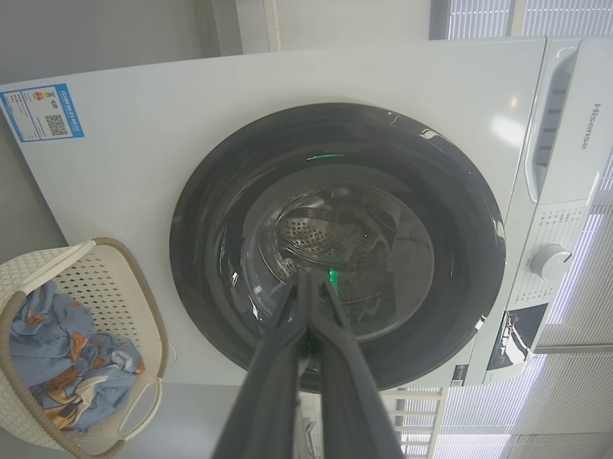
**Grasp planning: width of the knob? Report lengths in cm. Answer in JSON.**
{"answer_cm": 5.0}

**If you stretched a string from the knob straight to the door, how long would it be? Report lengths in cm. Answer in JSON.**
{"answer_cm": 49.1}

